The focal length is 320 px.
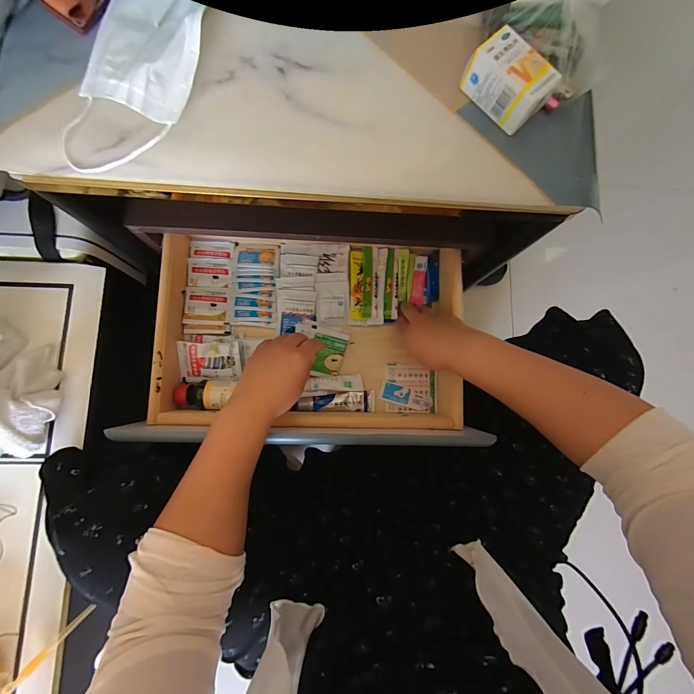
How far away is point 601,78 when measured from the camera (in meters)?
1.585

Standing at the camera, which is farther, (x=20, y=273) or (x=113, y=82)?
(x=20, y=273)

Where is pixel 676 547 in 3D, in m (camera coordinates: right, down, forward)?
(0.216, 0.132, 0.214)

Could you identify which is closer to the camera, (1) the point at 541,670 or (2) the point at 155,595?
(1) the point at 541,670

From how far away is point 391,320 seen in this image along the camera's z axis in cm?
49.9

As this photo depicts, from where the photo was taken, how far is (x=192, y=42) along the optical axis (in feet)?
0.879

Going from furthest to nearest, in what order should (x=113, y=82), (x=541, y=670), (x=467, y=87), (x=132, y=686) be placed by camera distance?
(x=467, y=87) → (x=113, y=82) → (x=132, y=686) → (x=541, y=670)

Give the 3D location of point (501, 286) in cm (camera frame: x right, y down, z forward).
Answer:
(41.7, -16.3, 87.7)

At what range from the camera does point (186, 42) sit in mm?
269

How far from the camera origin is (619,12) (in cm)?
146.8

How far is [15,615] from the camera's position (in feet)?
1.127

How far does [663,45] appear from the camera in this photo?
1.349 m

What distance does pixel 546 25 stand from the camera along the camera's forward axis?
0.277 m

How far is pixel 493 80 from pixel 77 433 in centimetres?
55.1

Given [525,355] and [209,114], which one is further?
[525,355]

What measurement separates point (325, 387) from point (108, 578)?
0.304 m

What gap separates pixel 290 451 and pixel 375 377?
1.079ft

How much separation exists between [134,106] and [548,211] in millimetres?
364

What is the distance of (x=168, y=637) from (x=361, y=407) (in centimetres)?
31.6

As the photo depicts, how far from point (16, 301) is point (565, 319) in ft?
2.250

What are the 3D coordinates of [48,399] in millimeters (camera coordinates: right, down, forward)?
(-321, 56, 349)

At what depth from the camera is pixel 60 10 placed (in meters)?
0.259

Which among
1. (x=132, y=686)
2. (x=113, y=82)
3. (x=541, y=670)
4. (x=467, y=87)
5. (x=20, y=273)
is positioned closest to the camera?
(x=541, y=670)
